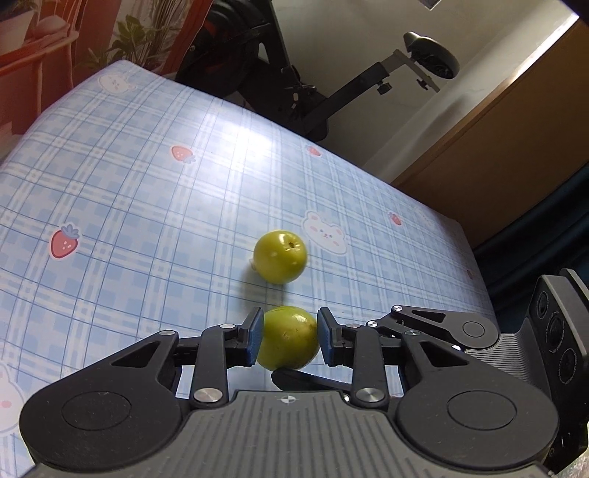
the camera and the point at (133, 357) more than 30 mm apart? Yes.
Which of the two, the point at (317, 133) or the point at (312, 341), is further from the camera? The point at (317, 133).
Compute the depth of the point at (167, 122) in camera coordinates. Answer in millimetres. 283 mm.
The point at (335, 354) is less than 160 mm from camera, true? Yes.
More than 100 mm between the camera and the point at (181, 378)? Yes.
